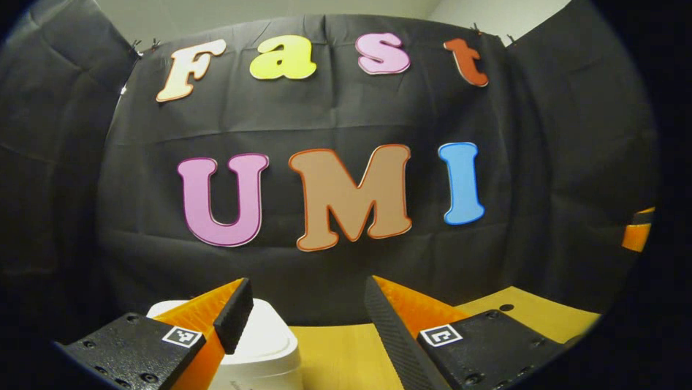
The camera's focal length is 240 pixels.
How far apart, point to point, are the spot at (446, 77) and the spot at (475, 124)? Give it in inches. Tell me briefly.
=> Approximately 8 inches.
I'd like the distance from the camera to the spot at (332, 183). Give it in inches. Tell me briefly.
=> 22 inches from the camera.
What's the distance from my viewpoint to the spot at (446, 77)? Give it in inches. Tell me briefly.
=> 24 inches or so.
